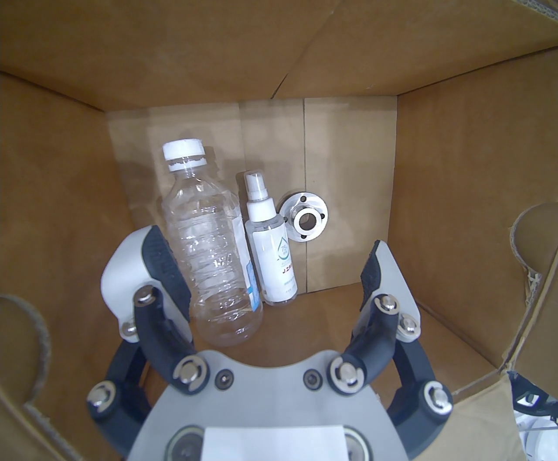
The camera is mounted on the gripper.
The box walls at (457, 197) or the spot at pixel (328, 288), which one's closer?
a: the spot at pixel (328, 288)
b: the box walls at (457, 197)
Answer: b
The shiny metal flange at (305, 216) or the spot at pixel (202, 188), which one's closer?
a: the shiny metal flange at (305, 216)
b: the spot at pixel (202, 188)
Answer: b
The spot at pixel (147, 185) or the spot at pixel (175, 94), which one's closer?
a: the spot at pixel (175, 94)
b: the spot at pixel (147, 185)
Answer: a
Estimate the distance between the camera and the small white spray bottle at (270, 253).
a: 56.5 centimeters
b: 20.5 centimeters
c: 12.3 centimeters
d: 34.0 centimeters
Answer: b
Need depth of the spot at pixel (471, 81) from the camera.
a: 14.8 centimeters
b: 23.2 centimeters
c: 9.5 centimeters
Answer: a
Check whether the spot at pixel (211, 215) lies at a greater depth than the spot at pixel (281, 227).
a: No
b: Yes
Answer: a
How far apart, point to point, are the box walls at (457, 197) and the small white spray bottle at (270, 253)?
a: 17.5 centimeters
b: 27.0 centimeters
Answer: a
